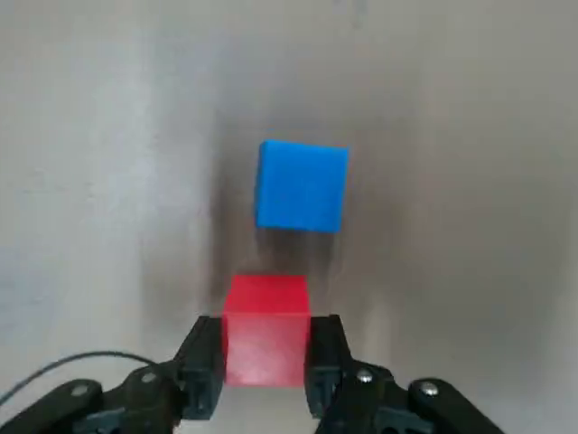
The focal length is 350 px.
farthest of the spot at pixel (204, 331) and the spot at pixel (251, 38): the spot at pixel (251, 38)
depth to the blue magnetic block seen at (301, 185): 14 cm
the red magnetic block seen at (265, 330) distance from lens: 13 cm
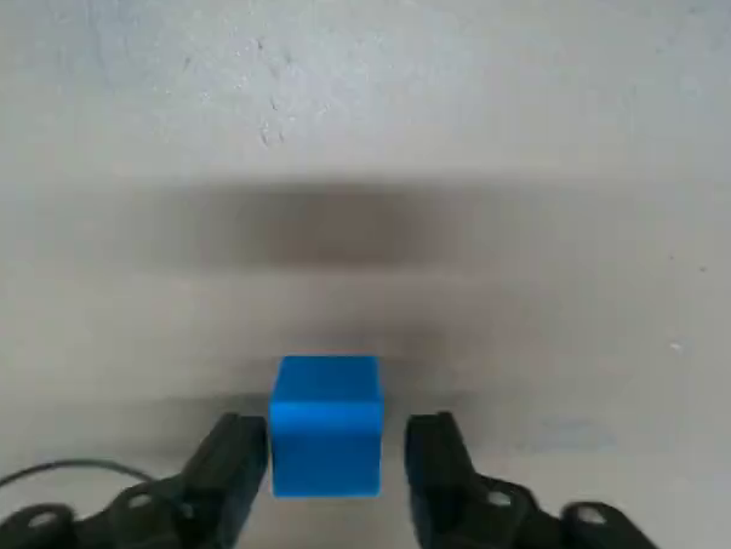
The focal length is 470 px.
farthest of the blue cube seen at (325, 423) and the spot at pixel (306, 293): the spot at pixel (306, 293)
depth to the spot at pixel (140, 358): 17 cm
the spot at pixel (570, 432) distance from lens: 19 cm
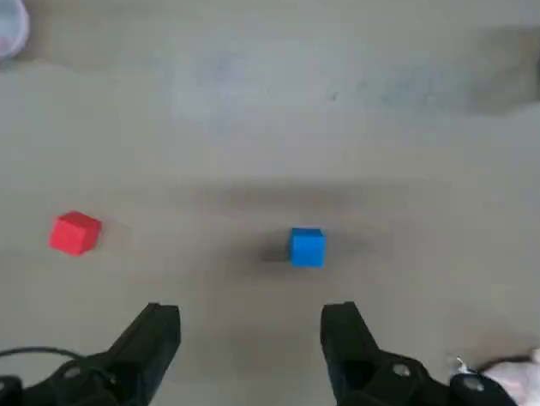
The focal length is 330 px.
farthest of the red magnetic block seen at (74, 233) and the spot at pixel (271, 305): the spot at pixel (271, 305)
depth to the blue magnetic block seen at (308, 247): 37 cm
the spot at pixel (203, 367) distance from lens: 44 cm
